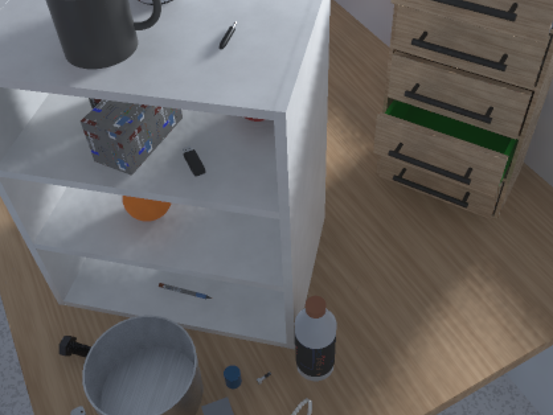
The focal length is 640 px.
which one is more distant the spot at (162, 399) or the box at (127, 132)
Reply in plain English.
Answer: Between the spot at (162, 399) and the box at (127, 132), the one lying at greater depth is the spot at (162, 399).
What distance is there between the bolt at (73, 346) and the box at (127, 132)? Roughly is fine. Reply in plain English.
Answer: The box at (127, 132) lies at a distance from the bolt at (73, 346) of about 44cm.
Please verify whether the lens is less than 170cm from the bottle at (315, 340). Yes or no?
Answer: yes
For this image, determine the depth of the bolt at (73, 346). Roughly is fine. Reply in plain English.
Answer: The photo places the bolt at (73, 346) at a depth of 106cm.
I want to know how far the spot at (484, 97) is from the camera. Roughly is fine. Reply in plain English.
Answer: In this image, the depth of the spot at (484, 97) is roughly 103cm.
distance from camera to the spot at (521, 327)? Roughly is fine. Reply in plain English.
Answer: The estimated depth of the spot at (521, 327) from the camera is 108cm.
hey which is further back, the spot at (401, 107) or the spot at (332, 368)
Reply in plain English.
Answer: Given the spot at (401, 107) and the spot at (332, 368), the farther one from the lens is the spot at (401, 107).
